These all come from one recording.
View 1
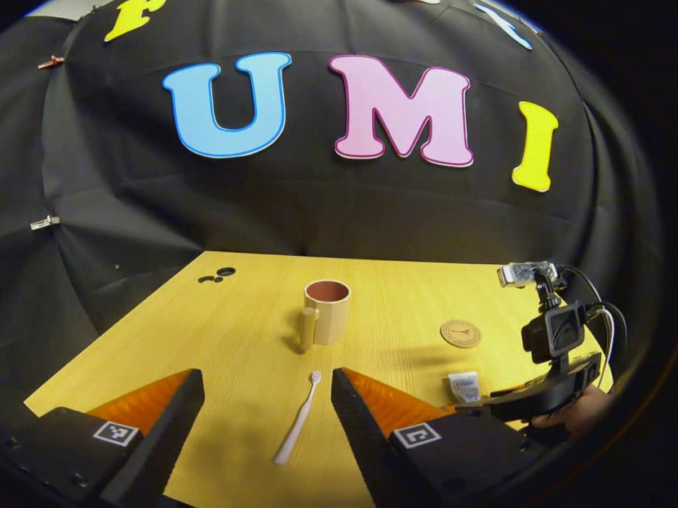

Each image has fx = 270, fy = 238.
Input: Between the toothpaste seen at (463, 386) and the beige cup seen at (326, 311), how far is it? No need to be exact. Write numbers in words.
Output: Twenty-seven centimetres.
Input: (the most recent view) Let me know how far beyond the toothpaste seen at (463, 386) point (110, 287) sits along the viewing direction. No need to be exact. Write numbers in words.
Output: Twenty-four centimetres.
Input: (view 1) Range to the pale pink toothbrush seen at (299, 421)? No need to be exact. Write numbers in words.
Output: Twenty-six centimetres.
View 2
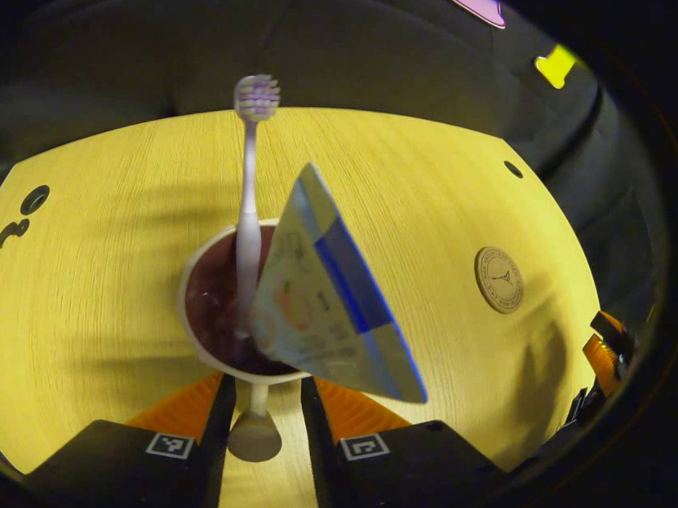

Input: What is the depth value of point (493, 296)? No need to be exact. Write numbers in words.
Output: Twenty-six centimetres.
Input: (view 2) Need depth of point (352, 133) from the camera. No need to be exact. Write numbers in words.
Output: Thirty-three centimetres.
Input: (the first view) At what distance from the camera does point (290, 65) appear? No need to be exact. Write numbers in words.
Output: Forty-five centimetres.
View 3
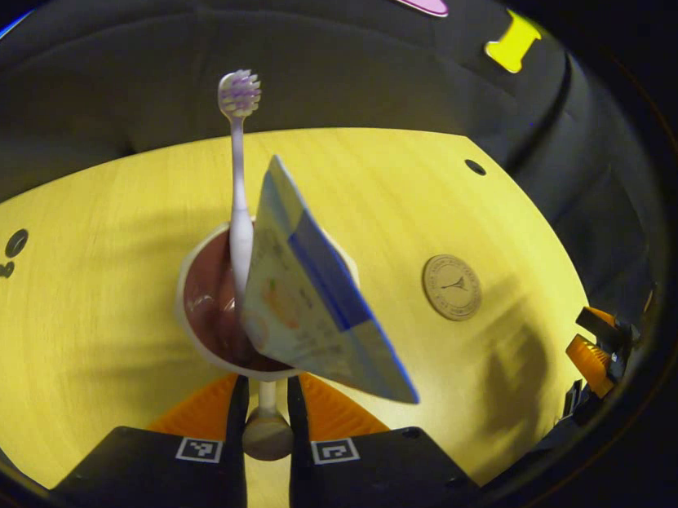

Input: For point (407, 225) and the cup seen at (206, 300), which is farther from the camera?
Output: Point (407, 225).
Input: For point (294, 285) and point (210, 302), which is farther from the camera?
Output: Point (210, 302).
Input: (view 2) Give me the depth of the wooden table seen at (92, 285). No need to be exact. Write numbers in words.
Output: Fourteen centimetres.
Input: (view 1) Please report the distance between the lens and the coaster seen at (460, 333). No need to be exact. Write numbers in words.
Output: Forty-six centimetres.
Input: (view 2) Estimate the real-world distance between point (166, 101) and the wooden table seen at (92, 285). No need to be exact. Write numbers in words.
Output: Twenty-seven centimetres.
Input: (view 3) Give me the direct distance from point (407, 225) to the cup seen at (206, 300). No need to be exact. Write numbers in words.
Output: Twenty-eight centimetres.
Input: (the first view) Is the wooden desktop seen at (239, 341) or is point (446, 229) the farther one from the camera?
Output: Point (446, 229).
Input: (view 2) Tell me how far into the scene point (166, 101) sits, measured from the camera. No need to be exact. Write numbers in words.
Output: Twenty-two centimetres.
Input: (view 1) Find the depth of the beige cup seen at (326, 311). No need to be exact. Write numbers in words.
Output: Forty centimetres.
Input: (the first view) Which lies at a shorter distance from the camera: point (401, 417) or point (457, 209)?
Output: Point (401, 417).
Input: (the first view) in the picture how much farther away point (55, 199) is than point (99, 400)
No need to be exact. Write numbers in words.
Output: Eighteen centimetres.
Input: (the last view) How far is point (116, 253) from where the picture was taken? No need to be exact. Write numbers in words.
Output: Twenty centimetres.
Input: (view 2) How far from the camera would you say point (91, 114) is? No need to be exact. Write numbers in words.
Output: Seventeen centimetres.
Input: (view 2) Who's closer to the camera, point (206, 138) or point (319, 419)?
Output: Point (319, 419).
